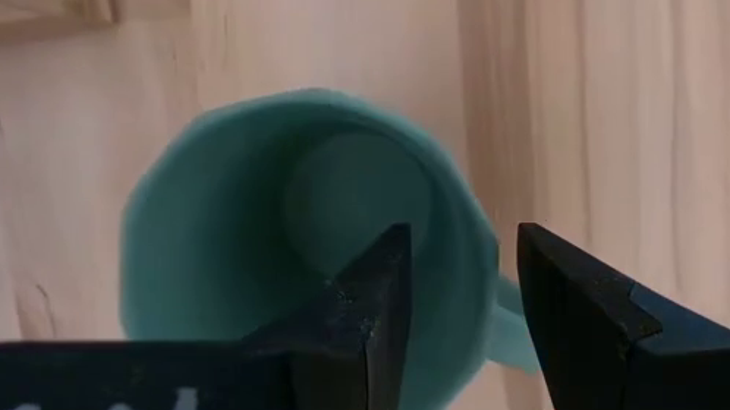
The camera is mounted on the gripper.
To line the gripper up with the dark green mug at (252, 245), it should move 7.0 cm left and 2.9 cm down.
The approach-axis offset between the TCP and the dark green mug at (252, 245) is 4.7 cm.
